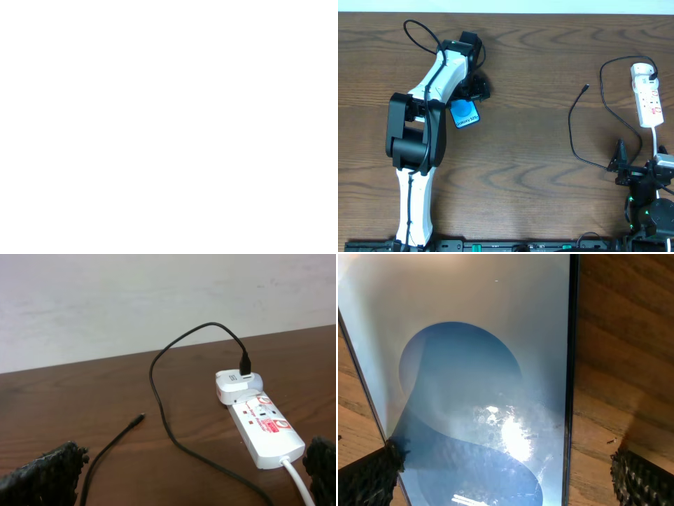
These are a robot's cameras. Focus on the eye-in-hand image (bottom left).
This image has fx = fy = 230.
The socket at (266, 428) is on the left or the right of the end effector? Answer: The socket at (266, 428)? right.
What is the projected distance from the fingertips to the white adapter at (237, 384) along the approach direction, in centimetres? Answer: About 24.3 centimetres along the axis.
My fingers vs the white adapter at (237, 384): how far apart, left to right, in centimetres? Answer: Estimate: 7.4 centimetres right.
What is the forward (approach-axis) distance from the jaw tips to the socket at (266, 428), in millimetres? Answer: 176 millimetres along the approach axis.
